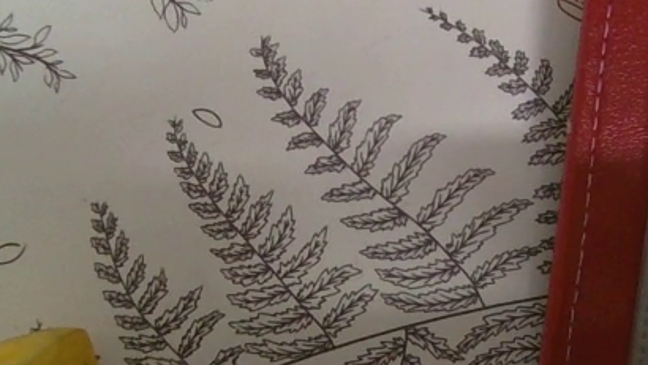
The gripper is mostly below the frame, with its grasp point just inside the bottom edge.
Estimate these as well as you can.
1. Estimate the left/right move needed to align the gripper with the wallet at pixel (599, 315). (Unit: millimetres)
right by 30 mm
